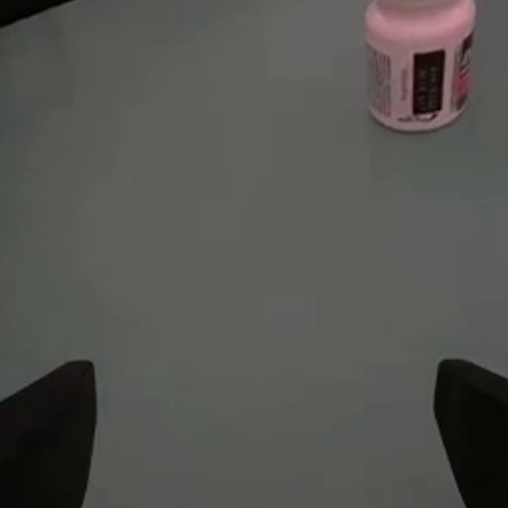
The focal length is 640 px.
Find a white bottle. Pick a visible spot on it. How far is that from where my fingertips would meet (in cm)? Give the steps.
Where the fingertips would meet: pixel (270, 393), depth ≈ 11.0 cm
White bottle: pixel (423, 28), depth ≈ 19.6 cm
Forward = object depth - fingertip depth = 19.6 - 11.0 = 8.6 cm
Right of the fingertips ≈ 5.5 cm
Down from the fingertips ≈ -9.6 cm
Total distance = √(forward² + right² + down²) = √(8.6² + 5.5² + (-9.6)²) = 14.0 cm
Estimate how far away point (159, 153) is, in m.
0.24
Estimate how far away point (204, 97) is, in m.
0.26
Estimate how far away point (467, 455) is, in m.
0.10
